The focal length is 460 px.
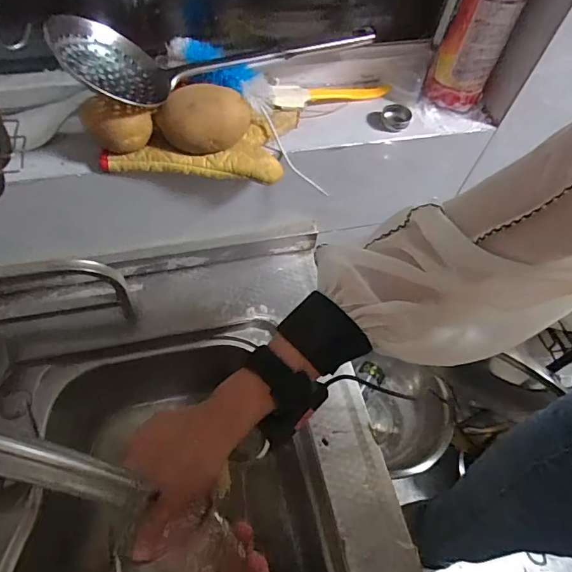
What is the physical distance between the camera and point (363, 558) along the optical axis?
52.2 centimetres

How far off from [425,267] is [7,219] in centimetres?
46.7

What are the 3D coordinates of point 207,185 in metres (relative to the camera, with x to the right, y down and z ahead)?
(-0.100, -0.127, 0.562)

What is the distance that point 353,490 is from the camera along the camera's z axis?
0.548 m

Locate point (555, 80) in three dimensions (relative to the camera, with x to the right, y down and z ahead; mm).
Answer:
(318, -245, 548)

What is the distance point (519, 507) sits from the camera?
0.596 m

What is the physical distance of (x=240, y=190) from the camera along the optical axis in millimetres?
588

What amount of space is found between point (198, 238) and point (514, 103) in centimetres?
44.2

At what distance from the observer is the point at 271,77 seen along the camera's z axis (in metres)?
0.579

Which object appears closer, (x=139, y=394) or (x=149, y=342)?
(x=149, y=342)

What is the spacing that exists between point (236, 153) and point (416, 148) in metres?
0.243

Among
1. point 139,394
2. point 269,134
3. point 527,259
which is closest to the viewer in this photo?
point 527,259

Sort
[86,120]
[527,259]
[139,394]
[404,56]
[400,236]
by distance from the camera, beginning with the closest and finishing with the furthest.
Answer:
[527,259]
[400,236]
[86,120]
[404,56]
[139,394]

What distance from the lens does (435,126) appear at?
59.1cm

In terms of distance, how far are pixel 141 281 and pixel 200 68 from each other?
11.87 inches

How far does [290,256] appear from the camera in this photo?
691 millimetres

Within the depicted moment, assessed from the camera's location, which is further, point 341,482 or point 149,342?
point 149,342

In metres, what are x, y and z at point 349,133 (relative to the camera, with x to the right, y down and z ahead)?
(0.078, -0.193, 0.571)

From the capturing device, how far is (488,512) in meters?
0.633

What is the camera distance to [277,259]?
27.03 inches

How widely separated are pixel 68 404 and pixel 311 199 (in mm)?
487

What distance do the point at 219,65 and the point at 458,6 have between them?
0.959 feet
